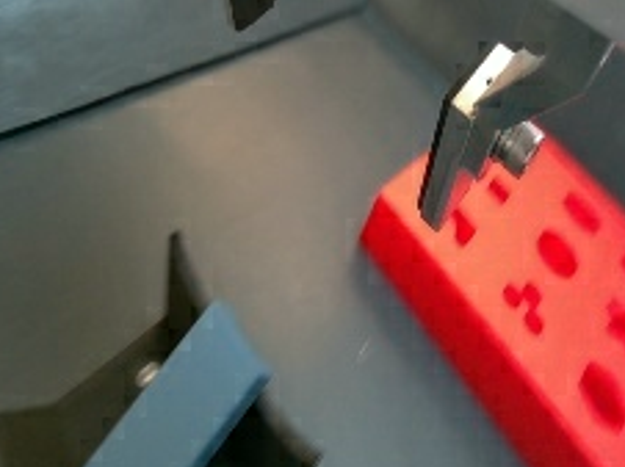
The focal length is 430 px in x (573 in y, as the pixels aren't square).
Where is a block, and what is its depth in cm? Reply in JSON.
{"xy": [211, 379], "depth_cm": 20.7}
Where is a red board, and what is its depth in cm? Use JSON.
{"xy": [543, 294], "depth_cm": 34.0}
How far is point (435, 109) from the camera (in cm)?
52.9
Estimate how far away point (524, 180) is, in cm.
41.3
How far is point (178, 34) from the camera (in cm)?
42.1
